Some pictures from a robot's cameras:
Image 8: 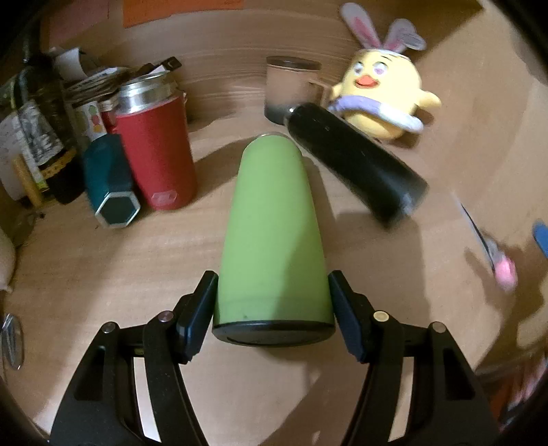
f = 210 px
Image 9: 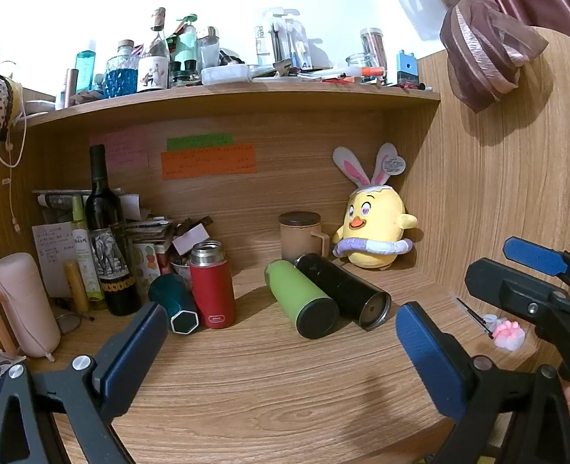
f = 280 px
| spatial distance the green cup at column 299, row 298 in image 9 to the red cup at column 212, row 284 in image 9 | 12.4 cm |
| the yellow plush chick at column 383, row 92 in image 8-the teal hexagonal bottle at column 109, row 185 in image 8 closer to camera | the teal hexagonal bottle |
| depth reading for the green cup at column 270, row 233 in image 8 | 10.5 cm |
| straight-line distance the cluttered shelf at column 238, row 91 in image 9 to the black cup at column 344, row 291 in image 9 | 32.9 cm |
